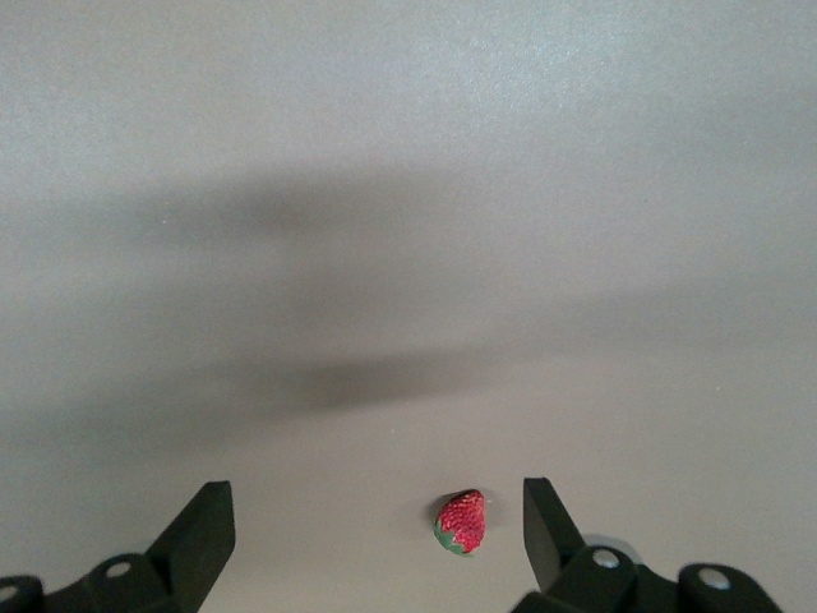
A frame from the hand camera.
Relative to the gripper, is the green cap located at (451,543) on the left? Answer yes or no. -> No
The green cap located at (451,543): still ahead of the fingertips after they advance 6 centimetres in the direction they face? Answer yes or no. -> Yes
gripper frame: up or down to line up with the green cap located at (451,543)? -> Down
